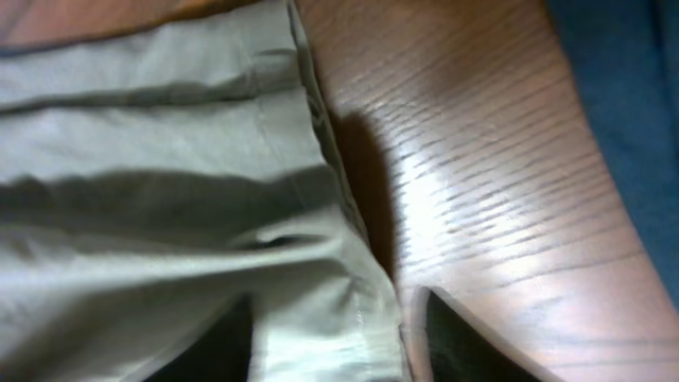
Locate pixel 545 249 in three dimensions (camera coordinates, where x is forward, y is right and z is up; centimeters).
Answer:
(14.9, 9.1, -2.6)

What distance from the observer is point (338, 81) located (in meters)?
0.13

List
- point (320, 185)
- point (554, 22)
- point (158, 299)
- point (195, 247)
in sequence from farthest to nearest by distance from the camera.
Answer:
point (158, 299)
point (195, 247)
point (320, 185)
point (554, 22)

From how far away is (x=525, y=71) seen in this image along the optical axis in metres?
0.11

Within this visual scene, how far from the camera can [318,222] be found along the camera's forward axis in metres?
0.15

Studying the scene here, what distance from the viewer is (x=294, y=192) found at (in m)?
0.15

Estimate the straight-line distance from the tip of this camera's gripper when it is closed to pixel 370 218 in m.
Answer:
0.07

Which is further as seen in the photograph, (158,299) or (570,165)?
(158,299)

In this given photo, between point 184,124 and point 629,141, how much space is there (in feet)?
0.53

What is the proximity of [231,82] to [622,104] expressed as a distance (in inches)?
5.21

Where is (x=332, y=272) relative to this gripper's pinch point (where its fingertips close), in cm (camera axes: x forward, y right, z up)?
(6.3, -0.2, -0.3)

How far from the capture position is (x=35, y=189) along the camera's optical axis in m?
0.18

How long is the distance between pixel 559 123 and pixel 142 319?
0.23 metres

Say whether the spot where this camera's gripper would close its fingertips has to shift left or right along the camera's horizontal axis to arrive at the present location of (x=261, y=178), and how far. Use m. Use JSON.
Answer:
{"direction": "left", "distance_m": 0.032}

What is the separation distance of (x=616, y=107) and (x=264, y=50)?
11.8cm

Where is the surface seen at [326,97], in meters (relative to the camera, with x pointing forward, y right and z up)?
(0.132, -0.004, 0.035)

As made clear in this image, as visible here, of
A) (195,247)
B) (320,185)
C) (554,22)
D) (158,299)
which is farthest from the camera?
(158,299)

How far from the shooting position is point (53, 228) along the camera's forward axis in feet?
0.60

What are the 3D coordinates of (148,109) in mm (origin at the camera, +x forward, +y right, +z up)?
(140, -77, 33)

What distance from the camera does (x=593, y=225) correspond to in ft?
0.46

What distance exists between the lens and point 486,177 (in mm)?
136

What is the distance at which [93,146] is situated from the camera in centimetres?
15.5

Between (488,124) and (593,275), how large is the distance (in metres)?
0.09

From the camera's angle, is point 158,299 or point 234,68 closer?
point 234,68

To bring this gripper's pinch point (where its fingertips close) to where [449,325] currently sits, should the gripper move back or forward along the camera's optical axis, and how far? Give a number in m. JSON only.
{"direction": "back", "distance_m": 0.018}

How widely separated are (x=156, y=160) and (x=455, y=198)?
132mm

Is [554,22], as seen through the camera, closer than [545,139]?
Yes
